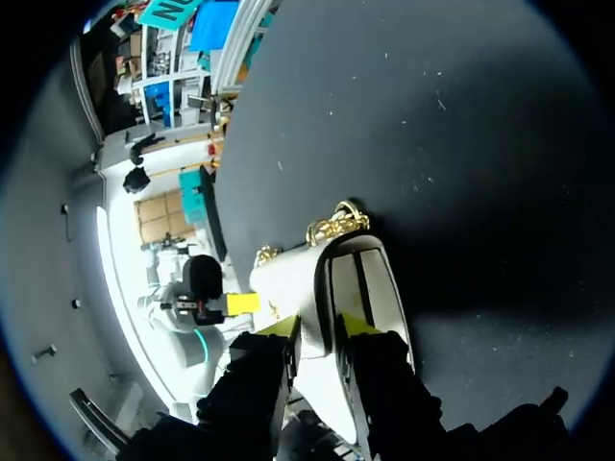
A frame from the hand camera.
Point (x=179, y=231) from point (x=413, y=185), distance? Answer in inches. Approximately 129.2 inches.
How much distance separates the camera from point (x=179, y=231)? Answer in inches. Approximately 101.0 inches.
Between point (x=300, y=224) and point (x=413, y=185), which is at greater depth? Point (x=300, y=224).
